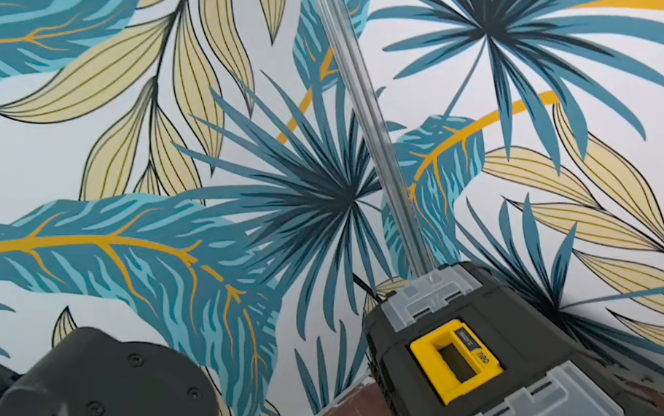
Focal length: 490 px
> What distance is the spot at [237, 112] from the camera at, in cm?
The camera is 80.3 cm from the spot at [237, 112].
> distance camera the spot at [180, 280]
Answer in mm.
785 mm.
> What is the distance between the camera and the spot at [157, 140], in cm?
It's 75.5 cm away.
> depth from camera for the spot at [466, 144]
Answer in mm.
Maybe 743 mm.
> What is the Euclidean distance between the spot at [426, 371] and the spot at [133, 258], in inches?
Close to 17.5 in.
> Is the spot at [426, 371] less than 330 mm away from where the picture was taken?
no
